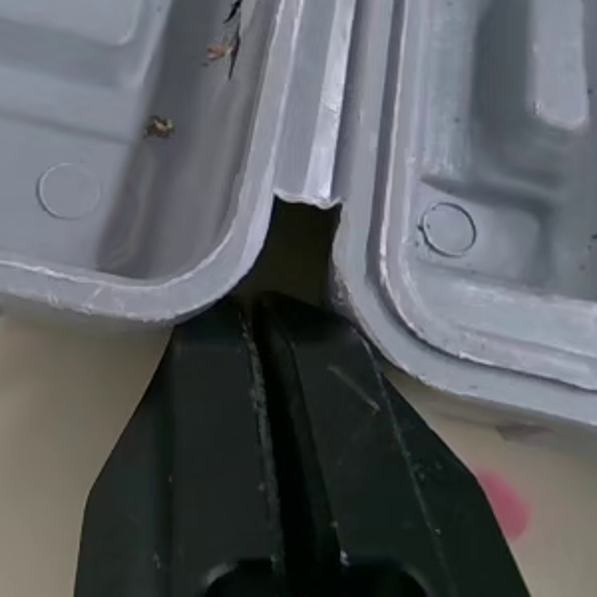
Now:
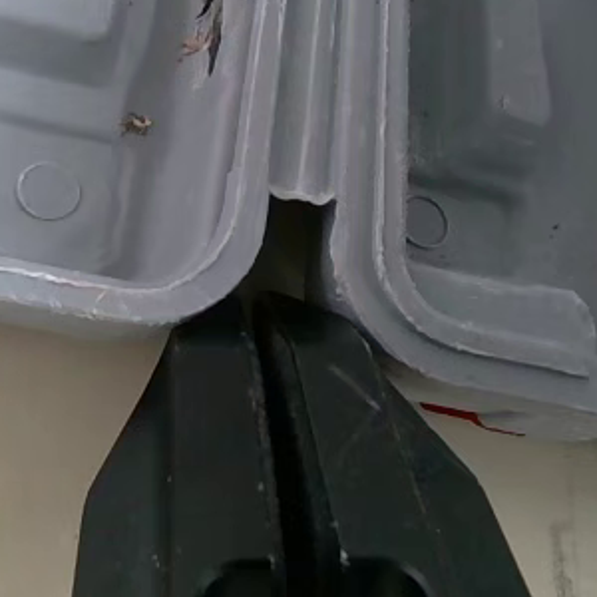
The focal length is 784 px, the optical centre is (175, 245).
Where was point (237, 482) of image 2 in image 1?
on the gripper
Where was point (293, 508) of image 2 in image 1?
on the gripper
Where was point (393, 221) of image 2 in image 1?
moved
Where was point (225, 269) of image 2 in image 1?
moved
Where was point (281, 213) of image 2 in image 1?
on the gripper
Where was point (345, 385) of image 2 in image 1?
on the gripper
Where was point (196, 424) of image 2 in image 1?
on the gripper
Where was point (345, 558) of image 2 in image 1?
on the gripper
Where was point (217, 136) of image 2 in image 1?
moved
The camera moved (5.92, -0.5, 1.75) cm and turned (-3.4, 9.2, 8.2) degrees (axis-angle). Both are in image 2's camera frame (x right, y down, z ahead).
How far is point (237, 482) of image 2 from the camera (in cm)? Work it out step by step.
Same point in image 1: it moves with the camera, so can't triangulate
Depth ≈ 6.1 cm
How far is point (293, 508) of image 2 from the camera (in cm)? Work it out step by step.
Same point in image 1: it moves with the camera, so can't triangulate
Depth ≈ 6.4 cm
